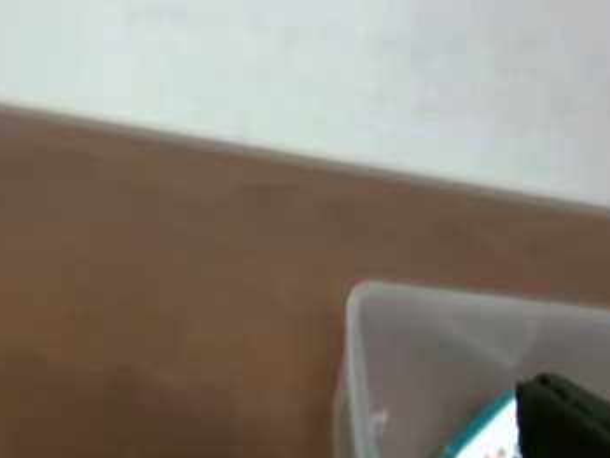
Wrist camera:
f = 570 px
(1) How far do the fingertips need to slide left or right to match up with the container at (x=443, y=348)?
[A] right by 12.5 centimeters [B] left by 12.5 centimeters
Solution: [A]
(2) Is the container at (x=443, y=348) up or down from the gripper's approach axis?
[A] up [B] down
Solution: [B]
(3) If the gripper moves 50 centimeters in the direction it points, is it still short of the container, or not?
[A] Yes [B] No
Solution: [B]
